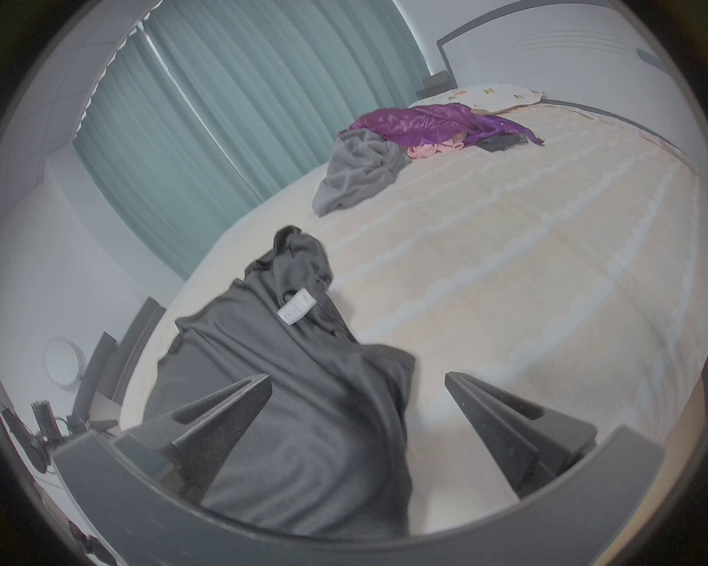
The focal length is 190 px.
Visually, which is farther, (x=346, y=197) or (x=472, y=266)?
(x=346, y=197)

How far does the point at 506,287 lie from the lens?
120 millimetres

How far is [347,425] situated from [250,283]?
0.280 meters

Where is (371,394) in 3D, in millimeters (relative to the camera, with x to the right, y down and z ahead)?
(11, 66, 104)

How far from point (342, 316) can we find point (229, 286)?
1.167 ft

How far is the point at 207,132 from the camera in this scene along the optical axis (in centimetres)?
100.8

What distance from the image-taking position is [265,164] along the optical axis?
4.214 feet

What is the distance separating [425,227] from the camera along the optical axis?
0.684 ft

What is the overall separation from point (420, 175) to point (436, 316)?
0.287 metres

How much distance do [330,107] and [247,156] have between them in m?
0.729

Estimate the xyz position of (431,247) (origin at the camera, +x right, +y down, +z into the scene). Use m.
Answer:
(0.080, -0.036, 0.184)

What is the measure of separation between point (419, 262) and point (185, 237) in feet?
7.791

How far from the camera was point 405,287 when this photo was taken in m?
0.170

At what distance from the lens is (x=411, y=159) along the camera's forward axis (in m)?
0.387

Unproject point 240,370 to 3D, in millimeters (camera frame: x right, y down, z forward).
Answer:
(-134, 103, 195)

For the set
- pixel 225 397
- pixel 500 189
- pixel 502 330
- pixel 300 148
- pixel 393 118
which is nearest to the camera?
pixel 225 397

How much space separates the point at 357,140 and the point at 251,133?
54.67 inches

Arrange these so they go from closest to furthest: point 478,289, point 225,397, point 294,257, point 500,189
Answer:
point 225,397, point 478,289, point 500,189, point 294,257

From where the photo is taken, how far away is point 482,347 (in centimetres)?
10.6

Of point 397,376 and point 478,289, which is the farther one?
point 478,289

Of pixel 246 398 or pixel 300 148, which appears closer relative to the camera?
pixel 246 398

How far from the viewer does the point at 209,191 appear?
133.8cm

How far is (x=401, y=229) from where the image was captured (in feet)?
0.747
